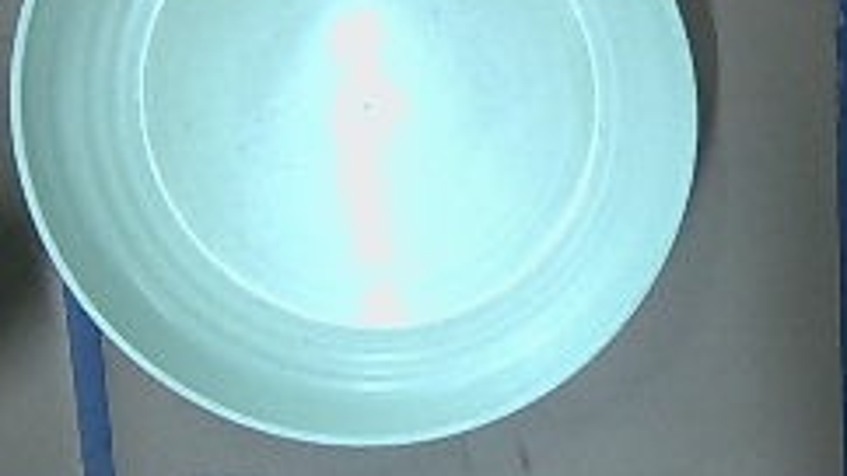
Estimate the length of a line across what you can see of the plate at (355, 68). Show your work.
True span: about 19.6 cm
Opposite edges: (12, 106), (694, 106)
Apparent span = 694 - 12 = 682 px
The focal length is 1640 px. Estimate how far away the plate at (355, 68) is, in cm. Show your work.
Distance = focal length * true span / apparent span = 1640 * 19.6 / 682 = 47.1 cm
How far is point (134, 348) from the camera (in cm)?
47.9
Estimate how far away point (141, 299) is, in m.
0.485
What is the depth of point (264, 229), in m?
0.494
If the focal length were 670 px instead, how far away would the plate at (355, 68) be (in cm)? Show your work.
Distance = focal length * true span / apparent span = 670 * 19.6 / 682 = 19.3 cm
